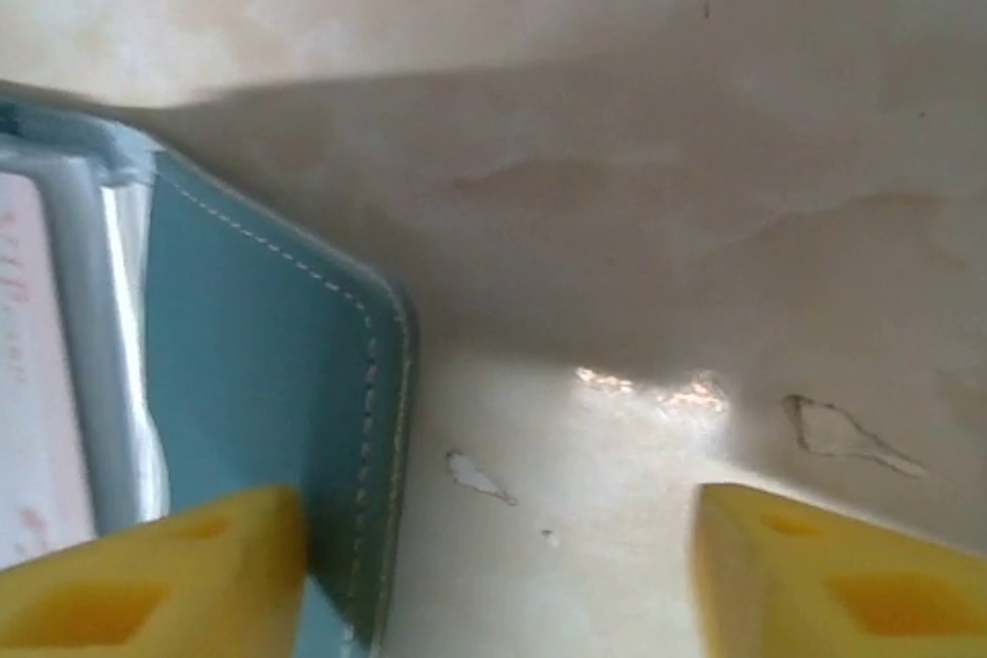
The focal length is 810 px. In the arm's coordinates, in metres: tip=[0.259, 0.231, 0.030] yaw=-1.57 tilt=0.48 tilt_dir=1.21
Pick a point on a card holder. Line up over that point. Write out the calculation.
Card holder: at (280, 344)
Going straight down, the gripper lands at: (566, 433)
Gap right in the picture ~ -0.045 m
Gap up in the picture ~ 0.006 m
Picture right, in the arm's axes = (cos(yaw), sin(yaw)) = (cos(-1.57), sin(-1.57)) = (0.001, -1.000)
Picture up, in the arm's axes = (-sin(yaw), cos(yaw)) = (1.000, 0.001)
Move = gap right * picture right + gap up * picture up = -0.045 * (0.001, -1.000) + 0.006 * (1.000, 0.001) = (0.006, 0.045) m
New position = tip + move = (0.259, 0.231) + (0.006, 0.045) = (0.265, 0.276) m
Length of the move = sqrt(0.006**2 + 0.045**2) = 0.045 m
Lined up already (within 0.02 m)? 0.045 >= 0.02, so no
